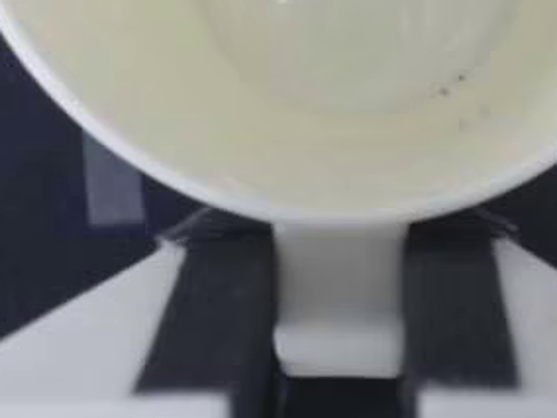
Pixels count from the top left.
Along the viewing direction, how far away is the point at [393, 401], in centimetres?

Approx. 21.6cm.

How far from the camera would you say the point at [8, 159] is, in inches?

Approx. 8.6in.

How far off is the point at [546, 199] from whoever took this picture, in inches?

Approx. 8.3in.

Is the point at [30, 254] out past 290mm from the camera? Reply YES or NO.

NO.

